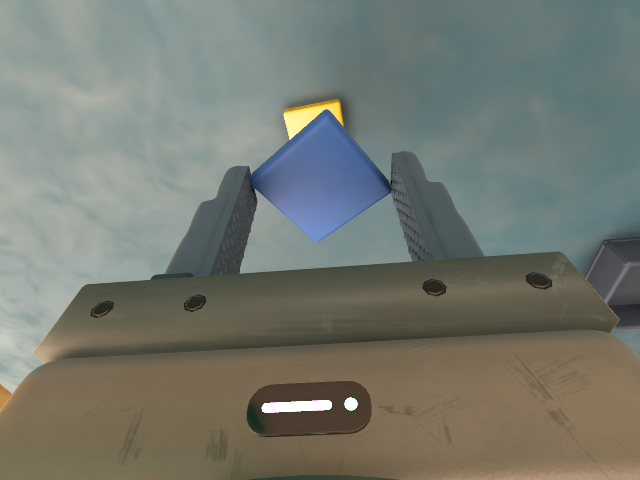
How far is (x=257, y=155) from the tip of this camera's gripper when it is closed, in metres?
0.083

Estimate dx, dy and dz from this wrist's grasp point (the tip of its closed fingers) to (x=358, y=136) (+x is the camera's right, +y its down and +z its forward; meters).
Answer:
(0.024, -0.037, 0.059)

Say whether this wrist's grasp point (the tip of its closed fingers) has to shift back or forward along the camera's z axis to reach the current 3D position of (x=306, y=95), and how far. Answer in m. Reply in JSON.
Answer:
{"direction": "forward", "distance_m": 0.043}

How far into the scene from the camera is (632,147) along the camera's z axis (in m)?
0.225

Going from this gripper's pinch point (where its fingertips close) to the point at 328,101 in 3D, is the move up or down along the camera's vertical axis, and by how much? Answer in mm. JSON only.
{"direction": "up", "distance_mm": 52}

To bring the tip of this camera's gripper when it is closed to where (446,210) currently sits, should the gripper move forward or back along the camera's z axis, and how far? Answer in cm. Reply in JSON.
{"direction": "back", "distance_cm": 4.7}

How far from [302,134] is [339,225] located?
0.047 metres

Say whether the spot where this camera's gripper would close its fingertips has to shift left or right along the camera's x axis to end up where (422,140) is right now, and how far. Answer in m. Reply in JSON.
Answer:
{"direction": "right", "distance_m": 0.065}

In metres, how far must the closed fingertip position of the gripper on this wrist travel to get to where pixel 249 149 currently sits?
0.084

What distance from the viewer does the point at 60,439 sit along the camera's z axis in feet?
0.175

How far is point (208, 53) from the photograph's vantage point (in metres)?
0.191

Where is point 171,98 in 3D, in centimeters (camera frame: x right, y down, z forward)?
(-8.8, -8.4, 20.5)

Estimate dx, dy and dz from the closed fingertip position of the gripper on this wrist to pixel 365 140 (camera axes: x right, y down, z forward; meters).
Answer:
(0.028, -0.035, 0.060)

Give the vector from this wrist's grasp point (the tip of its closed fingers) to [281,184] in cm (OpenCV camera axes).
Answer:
(-1.8, 0.4, -0.9)

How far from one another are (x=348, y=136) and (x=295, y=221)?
47 millimetres

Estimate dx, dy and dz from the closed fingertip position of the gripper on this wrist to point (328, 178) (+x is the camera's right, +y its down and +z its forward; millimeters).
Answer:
(3, 2, -11)

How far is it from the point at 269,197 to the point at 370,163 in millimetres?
47

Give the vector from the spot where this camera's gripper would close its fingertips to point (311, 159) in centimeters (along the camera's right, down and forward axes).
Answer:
(-0.4, -0.5, -1.6)

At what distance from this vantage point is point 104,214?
0.256m

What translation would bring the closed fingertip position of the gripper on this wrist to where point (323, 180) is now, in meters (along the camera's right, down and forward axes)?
(0.001, 0.003, -0.010)
